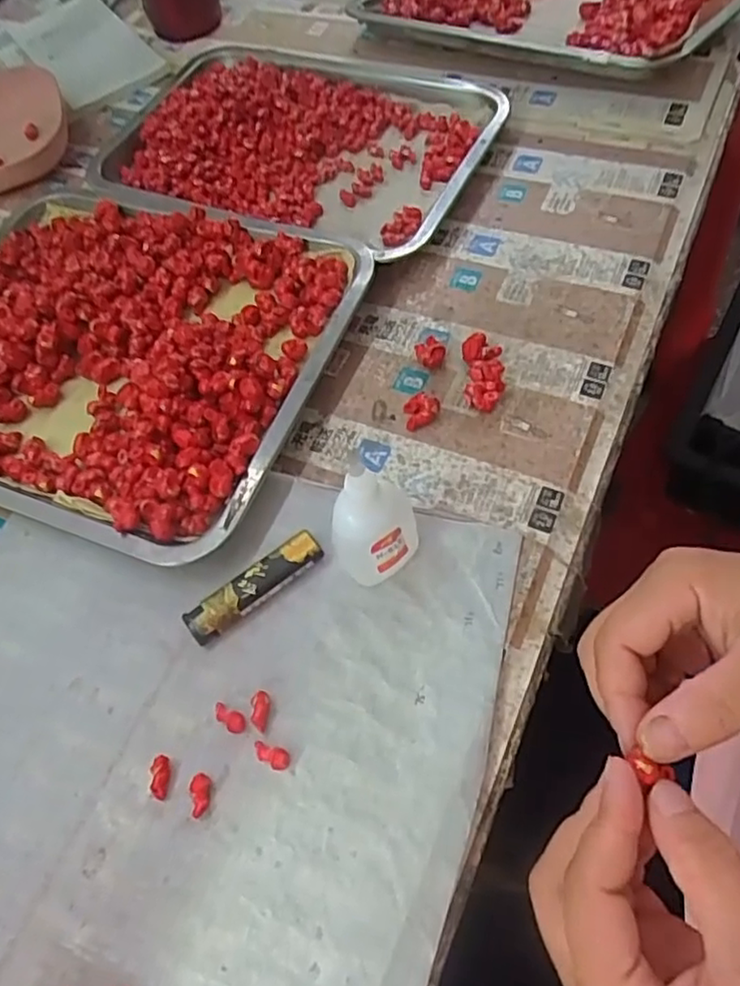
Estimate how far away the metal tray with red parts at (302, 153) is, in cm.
53.1
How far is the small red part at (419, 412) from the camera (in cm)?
39.4
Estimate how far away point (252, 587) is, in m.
0.341
